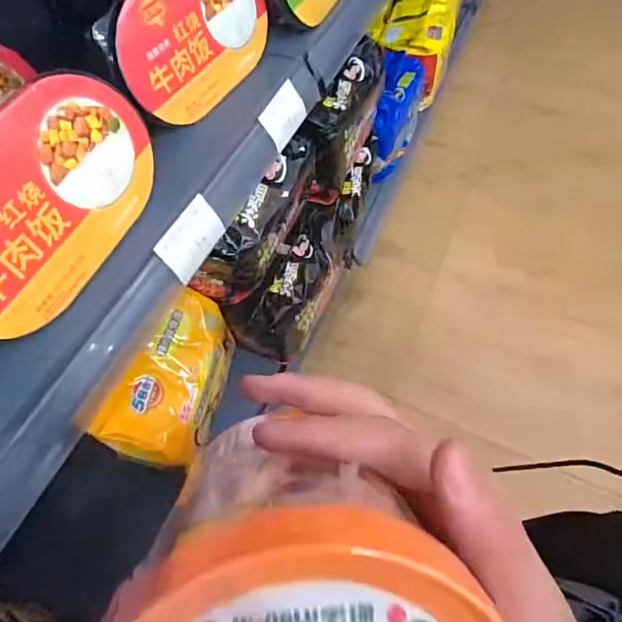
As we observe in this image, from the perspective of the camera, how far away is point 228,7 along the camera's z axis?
462mm

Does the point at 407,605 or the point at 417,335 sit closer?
the point at 407,605

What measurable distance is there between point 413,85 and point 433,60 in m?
0.10

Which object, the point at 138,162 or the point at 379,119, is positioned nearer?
the point at 138,162

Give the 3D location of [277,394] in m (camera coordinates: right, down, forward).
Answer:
(-0.014, 0.033, 0.205)

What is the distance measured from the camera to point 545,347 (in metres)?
0.98

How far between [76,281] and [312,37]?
15.52 inches

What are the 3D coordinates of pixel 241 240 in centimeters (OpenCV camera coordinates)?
(-7.8, -8.0, 53.2)

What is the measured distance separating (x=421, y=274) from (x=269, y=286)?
0.45m

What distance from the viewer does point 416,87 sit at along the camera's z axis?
2.839ft

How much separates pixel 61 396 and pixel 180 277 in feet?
0.41

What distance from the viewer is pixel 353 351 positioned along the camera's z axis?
1005 mm

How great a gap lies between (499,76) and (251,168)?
42.70 inches

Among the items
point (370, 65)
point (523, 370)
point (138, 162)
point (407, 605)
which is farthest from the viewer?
point (523, 370)

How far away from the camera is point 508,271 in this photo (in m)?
0.99

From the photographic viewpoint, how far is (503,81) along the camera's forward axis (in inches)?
48.99

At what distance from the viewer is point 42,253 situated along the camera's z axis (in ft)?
1.11

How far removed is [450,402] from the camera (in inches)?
39.49

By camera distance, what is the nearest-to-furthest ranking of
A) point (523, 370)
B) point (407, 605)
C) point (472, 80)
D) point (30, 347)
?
point (407, 605), point (30, 347), point (523, 370), point (472, 80)

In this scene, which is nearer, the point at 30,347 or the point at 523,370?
the point at 30,347

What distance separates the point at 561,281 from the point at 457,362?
26.4 cm

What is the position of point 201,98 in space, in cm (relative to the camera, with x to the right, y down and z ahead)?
(-11.1, -21.7, 46.4)

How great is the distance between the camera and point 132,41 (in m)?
0.39
